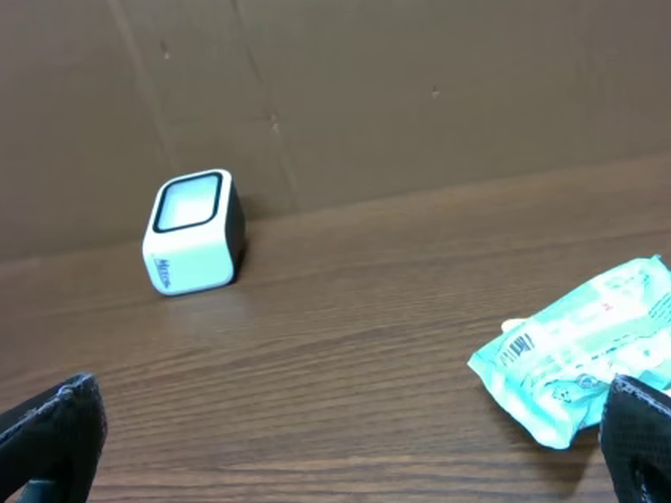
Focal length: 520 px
The TCP must translate sideways to align with the teal packet @ x=632, y=326, by 0.15m right.
The distance from the camera to the teal packet @ x=632, y=326 is 0.28m.
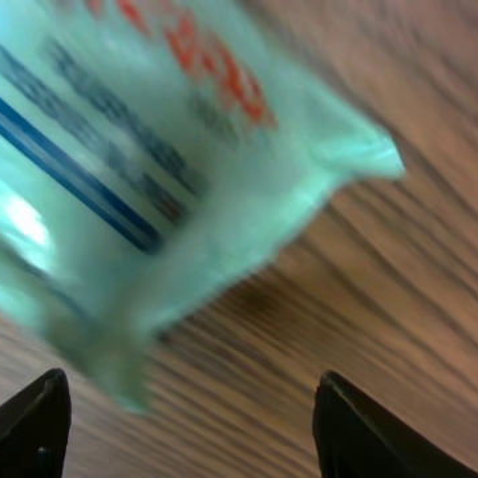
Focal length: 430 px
The TCP must translate sideways to align with the teal packet @ x=104, y=144, by 0.02m left.
The distance from the camera to the teal packet @ x=104, y=144 is 0.09m.
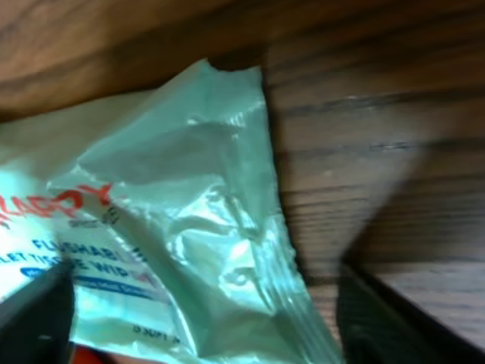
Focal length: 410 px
The distance from the camera to the teal packet @ x=122, y=183 is 0.08m.
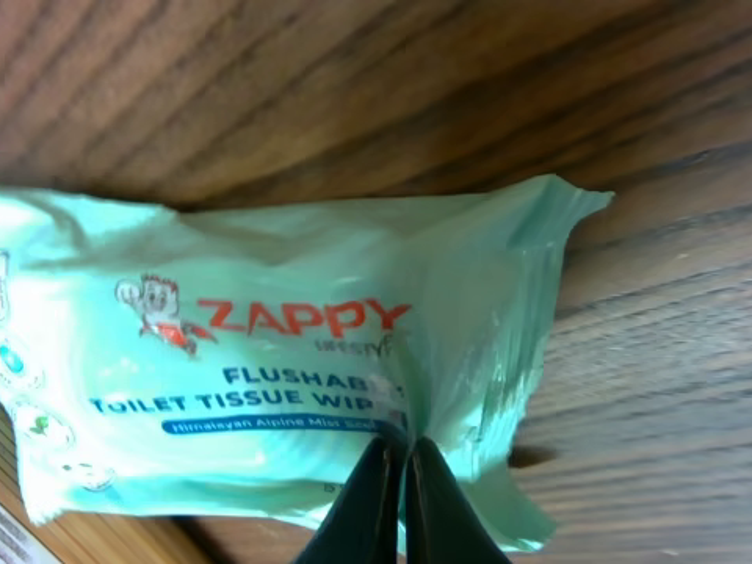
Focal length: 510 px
The distance from the camera to the teal packet @ x=212, y=342 is 0.09m.
